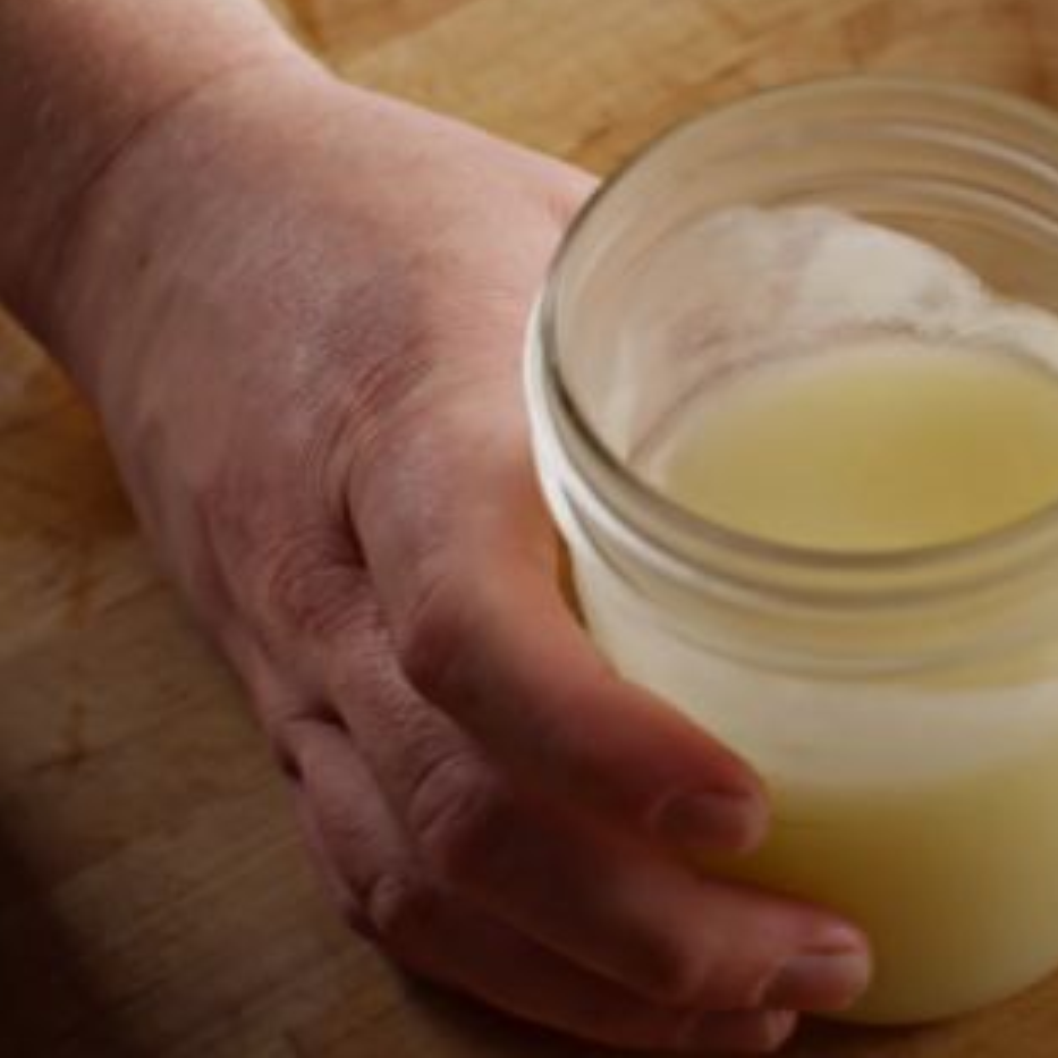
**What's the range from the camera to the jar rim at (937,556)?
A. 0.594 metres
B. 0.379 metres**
A

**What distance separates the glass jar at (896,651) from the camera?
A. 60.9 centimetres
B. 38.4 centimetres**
A

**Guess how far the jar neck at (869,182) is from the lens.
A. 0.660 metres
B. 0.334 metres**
A

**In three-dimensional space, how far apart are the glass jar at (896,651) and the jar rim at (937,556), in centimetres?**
2.0 centimetres

